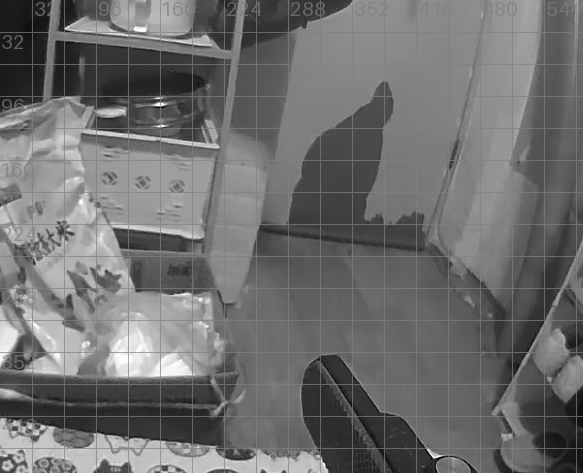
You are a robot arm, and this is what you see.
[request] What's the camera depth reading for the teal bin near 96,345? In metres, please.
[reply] 0.6
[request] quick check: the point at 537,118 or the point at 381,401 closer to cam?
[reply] point at 381,401
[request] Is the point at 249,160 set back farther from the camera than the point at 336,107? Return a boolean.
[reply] False
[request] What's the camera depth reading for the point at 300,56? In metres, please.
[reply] 1.6
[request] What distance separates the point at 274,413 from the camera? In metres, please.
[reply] 1.1
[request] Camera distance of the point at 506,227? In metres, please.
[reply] 1.7
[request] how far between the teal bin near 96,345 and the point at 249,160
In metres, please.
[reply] 0.7
